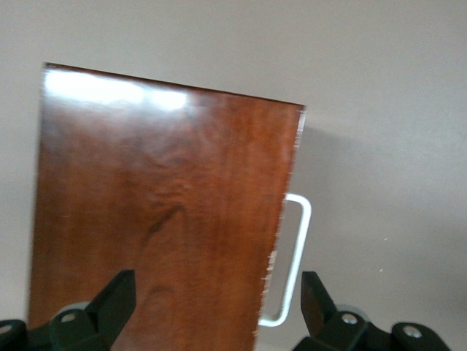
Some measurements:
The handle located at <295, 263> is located 7.6 in from the end effector's fingertips.
